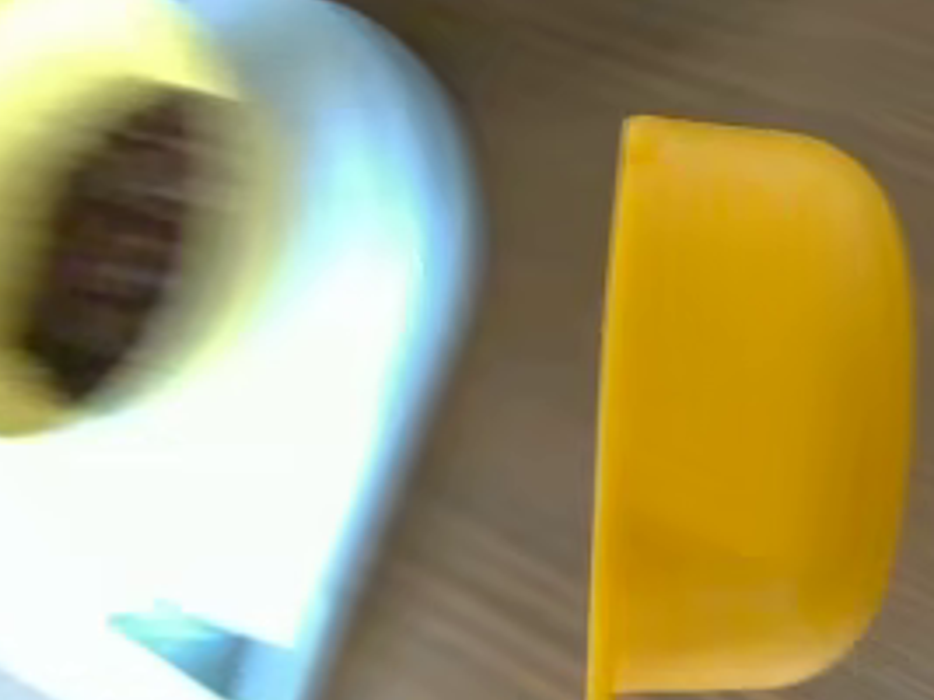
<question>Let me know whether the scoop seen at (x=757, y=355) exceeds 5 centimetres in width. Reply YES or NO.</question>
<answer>NO</answer>
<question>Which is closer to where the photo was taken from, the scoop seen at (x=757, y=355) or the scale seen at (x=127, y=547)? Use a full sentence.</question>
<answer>Comparing how far the scoop seen at (x=757, y=355) and the scale seen at (x=127, y=547) are from the camera, the nearer is the scoop.</answer>
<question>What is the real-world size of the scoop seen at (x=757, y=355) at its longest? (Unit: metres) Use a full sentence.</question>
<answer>A ruler laid along the scoop seen at (x=757, y=355) would read about 0.055 metres.</answer>
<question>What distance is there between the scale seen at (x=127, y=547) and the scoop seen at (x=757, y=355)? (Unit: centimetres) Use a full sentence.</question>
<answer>Taking depth into account, the scale seen at (x=127, y=547) and the scoop seen at (x=757, y=355) are 28.7 centimetres apart.</answer>
